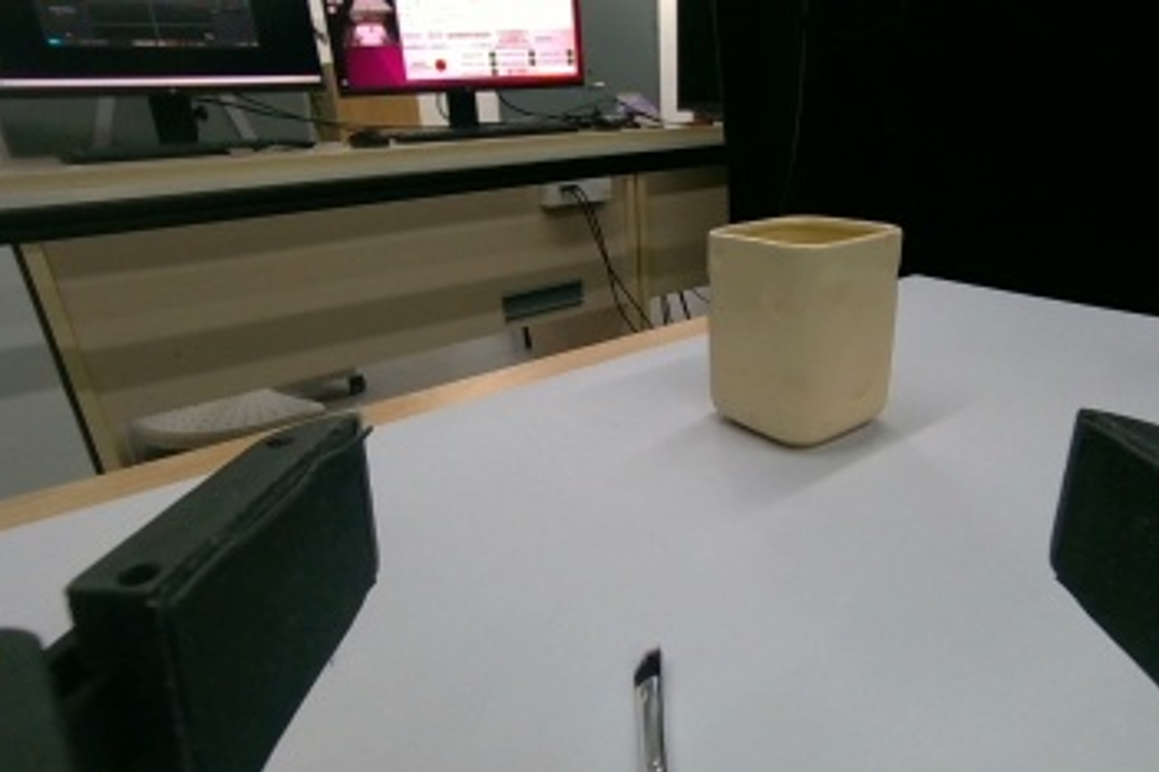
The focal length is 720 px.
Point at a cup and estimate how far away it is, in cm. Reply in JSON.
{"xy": [800, 268], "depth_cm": 34.2}
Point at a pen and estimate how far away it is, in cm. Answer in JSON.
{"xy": [652, 668], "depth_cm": 23.2}
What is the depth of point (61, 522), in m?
0.343
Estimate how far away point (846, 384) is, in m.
0.374
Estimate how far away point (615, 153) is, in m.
1.401
